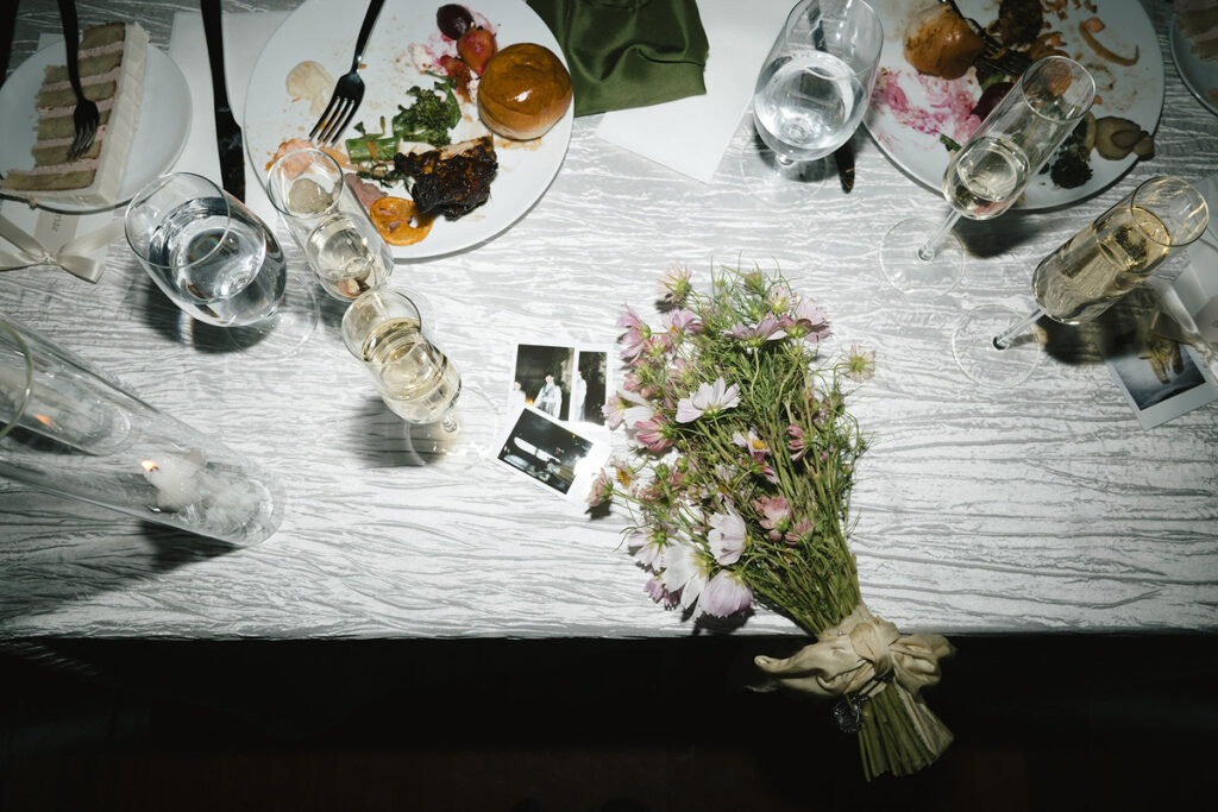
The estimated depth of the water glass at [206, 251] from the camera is 54 centimetres.
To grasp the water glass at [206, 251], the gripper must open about 8 centimetres.
